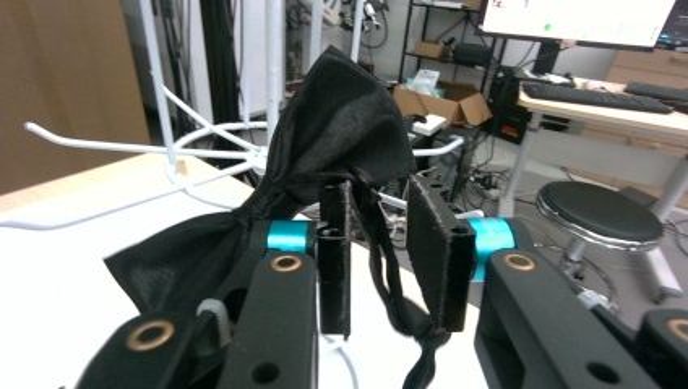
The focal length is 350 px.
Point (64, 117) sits 1.58 m from the camera.
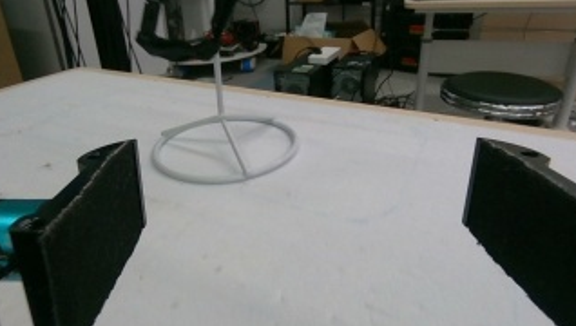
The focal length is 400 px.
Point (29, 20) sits 2.02 m from the camera.
